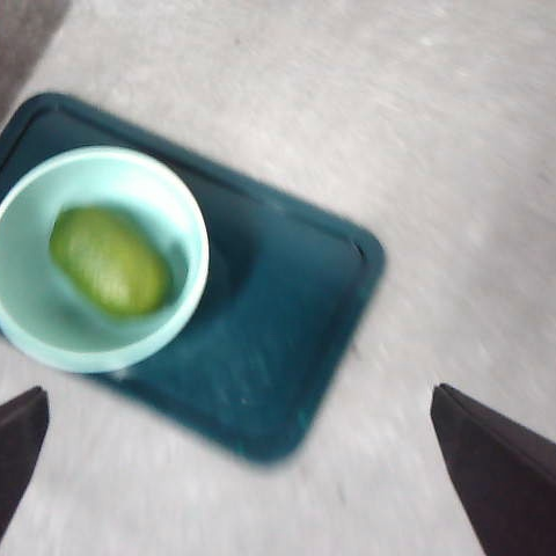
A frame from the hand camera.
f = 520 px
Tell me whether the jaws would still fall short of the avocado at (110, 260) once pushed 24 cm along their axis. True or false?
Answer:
False.
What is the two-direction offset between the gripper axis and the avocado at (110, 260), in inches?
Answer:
Go 2.8 in left and 0.8 in down.
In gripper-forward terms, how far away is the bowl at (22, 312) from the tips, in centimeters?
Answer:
15.3 cm in the pointing direction.
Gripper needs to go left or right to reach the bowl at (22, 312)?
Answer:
Should be left.
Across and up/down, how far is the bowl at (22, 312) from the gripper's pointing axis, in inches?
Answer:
Go 4.6 in left and 1.9 in down.
